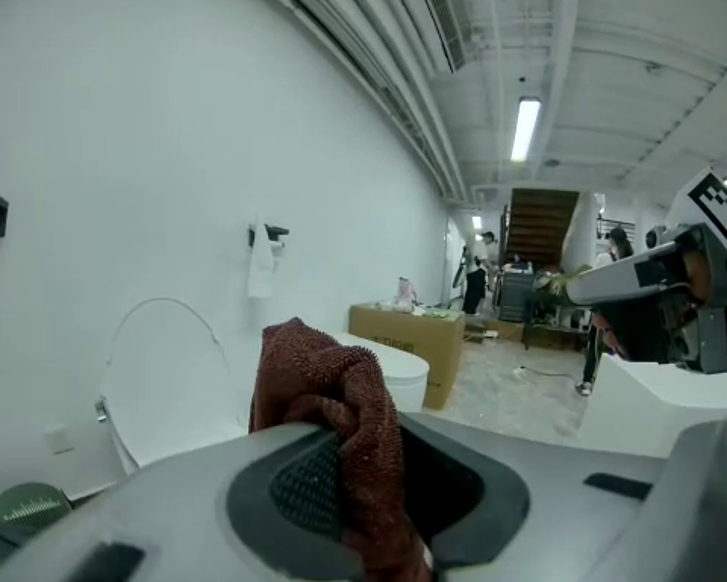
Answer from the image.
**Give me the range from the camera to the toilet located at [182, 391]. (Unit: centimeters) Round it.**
50

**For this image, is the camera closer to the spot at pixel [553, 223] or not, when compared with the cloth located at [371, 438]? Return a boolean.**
false

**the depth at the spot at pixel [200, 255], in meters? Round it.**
0.84

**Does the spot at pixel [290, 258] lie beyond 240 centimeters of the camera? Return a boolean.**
false

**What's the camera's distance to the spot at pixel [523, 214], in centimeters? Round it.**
402

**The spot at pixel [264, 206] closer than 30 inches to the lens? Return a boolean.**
false

